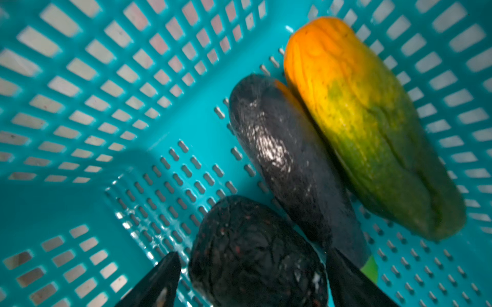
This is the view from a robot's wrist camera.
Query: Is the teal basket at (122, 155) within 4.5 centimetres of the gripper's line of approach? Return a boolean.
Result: False
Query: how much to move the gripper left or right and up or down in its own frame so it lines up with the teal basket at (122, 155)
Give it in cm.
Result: Left 8.9 centimetres / up 3.6 centimetres
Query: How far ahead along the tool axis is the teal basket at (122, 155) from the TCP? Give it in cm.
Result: 5.0 centimetres
